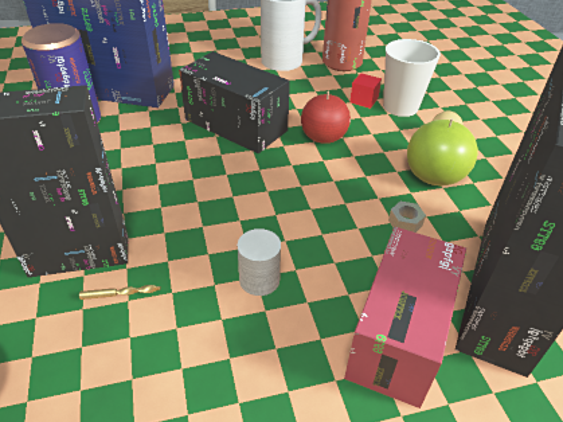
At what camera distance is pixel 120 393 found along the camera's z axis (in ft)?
1.317

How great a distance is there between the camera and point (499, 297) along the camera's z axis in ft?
1.240

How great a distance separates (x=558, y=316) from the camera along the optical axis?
36.5 centimetres

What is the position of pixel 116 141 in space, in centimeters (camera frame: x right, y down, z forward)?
(-21.3, -8.9, 64.8)

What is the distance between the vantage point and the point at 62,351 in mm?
427

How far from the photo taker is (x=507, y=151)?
65.3 cm

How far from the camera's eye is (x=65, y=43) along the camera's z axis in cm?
58.3

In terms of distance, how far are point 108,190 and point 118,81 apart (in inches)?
12.03

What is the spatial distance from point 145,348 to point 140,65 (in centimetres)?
39.6

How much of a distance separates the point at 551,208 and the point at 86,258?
39.5cm

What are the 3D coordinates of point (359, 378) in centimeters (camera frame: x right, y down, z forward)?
(6.3, 13.5, 40.5)

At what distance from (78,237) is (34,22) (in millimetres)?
357

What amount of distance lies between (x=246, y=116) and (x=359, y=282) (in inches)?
9.80

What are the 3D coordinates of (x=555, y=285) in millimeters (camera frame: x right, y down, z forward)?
(189, 52, 349)

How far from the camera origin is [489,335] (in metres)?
0.407

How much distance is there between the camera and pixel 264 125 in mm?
617

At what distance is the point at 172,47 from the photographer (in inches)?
33.21
